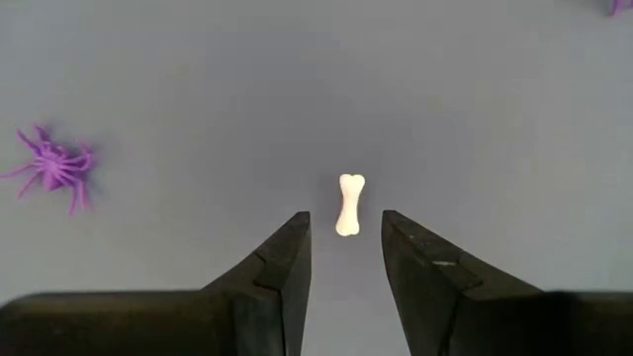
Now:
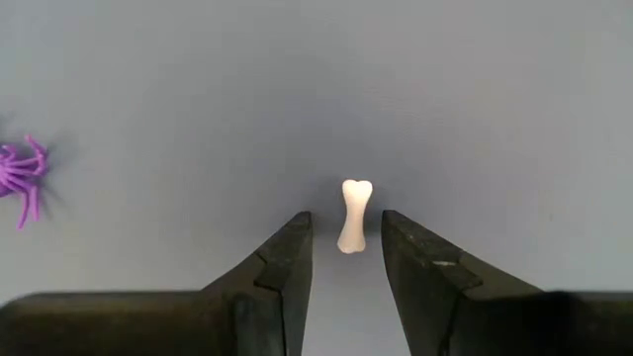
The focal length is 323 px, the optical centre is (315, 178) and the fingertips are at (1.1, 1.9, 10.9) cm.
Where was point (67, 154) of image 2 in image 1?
[108, 153]
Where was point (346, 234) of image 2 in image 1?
[343, 219]
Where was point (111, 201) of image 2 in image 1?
[144, 193]
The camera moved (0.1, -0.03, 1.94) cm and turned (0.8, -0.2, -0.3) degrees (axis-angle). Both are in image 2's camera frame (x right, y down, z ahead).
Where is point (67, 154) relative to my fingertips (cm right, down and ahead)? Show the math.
Same point in image 1: (108, 153)
Lens distortion: small
With the camera's turn undone = (108, 153) rotated by (-0.8, 0.2, 0.3) degrees = (110, 157)
Parallax in x = 110 - 67 = 43 px
Pixels from centre = 110 - 315 = -205 px
Depth = (focal length * move right - pixels from centre * move ahead) / parallax = (323 * 0.1 - (-205) * 1.94) / 43 = (32.3 - (-397.7)) / 43 = 430 / 43 = 10.0 cm
Right of the camera = (x - centre x) * depth / focal length = (67 - 315) * 10.0 / 323 = -7.7 cm
Down from the camera = (y - centre y) * depth / focal length = (154 - 178) * 10.0 / 323 = -0.7 cm
Offset = (right, down, depth) - fingertips = (-7.7, -0.7, 10.0) - (1.1, 1.9, 10.9) = (-8.8, -2.6, -0.9) cm
Is that point where the fingertips would close? no
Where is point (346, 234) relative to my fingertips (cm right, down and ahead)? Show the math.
Same point in image 1: (343, 219)
Lens distortion: small
With the camera's turn undone = (343, 219) rotated by (-0.8, 0.2, 0.3) degrees = (344, 224)
Parallax in y = 224 - 234 = -10 px
Pixels from centre = 224 - 178 = 46 px
Depth = (focal length * move down - pixels from centre * move ahead) / parallax = (323 * (-0.03) - 46 * 1.94) / (-10) = (-9.69 - 89.24) / (-10) = -98.93 / (-10) = 9.9 cm
Right of the camera = (x - centre x) * depth / focal length = (346 - 315) * 9.9 / 323 = 1.0 cm
Down from the camera = (y - centre y) * depth / focal length = (234 - 178) * 9.9 / 323 = 1.7 cm
Offset = (right, down, depth) - fingertips = (1.0, 1.7, 9.9) - (1.1, 1.9, 10.9) = (-0.1, -0.2, -1.0) cm
Is that point where the fingertips would close? yes
